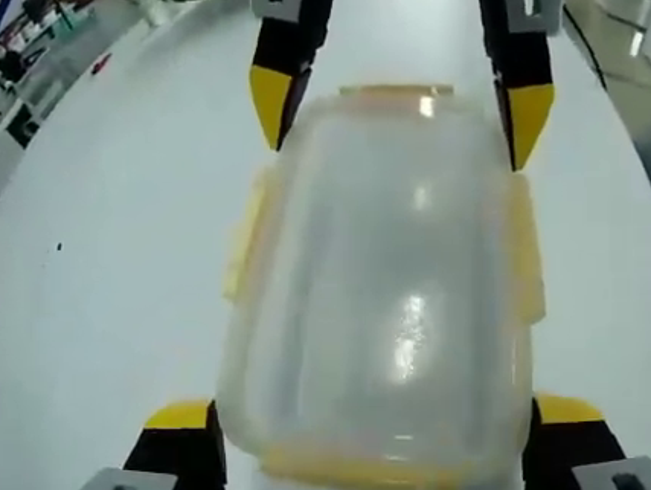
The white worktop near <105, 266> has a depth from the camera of 0.248 m.
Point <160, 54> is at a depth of 0.482 m.
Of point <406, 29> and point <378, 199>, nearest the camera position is point <378, 199>.
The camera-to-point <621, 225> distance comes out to 0.158 m.
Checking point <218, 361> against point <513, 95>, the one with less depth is point <513, 95>.
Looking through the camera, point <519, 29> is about 0.086 m away.
